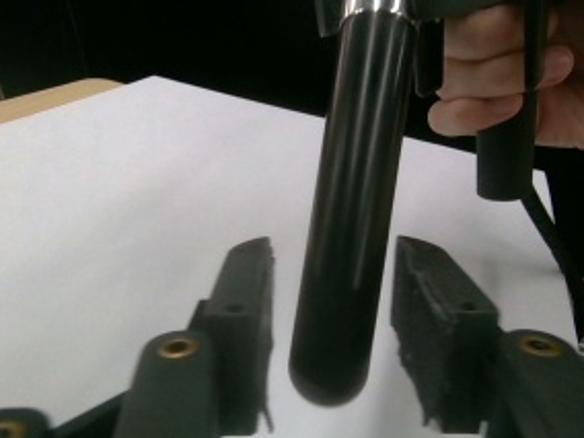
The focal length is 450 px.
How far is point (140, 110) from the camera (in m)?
0.485
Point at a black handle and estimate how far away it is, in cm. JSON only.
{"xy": [336, 311], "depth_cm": 7.8}
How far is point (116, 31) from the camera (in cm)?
121.3
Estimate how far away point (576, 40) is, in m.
0.177
